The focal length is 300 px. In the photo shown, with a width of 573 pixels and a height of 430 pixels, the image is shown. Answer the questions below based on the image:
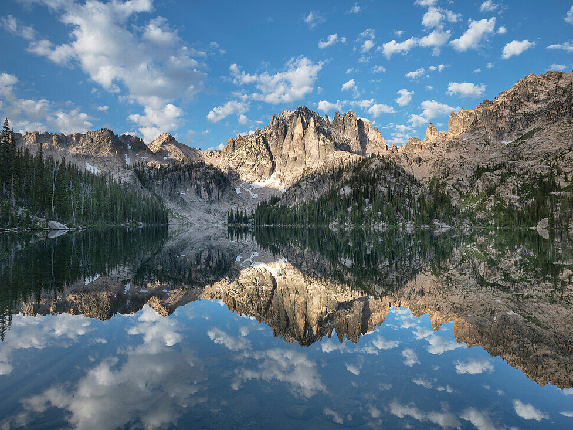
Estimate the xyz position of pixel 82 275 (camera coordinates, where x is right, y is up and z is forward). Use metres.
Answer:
(-14.93, -4.48, 22.12)

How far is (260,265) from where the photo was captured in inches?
1318

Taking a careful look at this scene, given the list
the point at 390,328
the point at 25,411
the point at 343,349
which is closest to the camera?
the point at 25,411

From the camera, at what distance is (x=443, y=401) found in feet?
23.4

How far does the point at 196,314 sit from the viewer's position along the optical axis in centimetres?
1508

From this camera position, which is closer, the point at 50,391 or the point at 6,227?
the point at 50,391

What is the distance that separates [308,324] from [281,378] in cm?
488

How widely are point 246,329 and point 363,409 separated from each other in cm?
708

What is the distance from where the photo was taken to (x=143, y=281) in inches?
851

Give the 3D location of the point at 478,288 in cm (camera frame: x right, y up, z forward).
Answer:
(1294, -500, 1975)

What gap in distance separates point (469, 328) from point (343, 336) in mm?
5405

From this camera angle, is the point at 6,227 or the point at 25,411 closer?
the point at 25,411

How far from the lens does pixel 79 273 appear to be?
890 inches

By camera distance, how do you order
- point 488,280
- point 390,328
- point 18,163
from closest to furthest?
point 390,328 → point 488,280 → point 18,163

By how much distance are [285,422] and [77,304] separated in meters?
13.7

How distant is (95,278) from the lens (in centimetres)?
2180

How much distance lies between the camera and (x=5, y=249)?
1320 inches

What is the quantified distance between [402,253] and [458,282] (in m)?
20.4

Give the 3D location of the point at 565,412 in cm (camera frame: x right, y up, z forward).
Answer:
(650, -460, 680)

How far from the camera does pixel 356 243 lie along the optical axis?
206 ft

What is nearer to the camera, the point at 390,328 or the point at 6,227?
the point at 390,328

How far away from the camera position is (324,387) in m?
7.86

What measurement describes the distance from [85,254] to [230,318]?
27.2 metres
